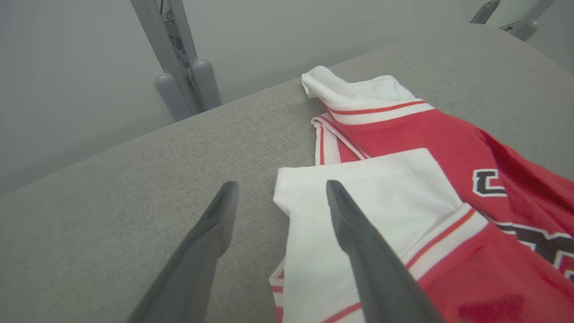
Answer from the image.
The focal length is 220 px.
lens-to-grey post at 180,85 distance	44.2 cm.
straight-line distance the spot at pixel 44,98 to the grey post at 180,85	20.8 cm.
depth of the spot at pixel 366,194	16.5 cm.
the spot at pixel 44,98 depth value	31.6 cm.
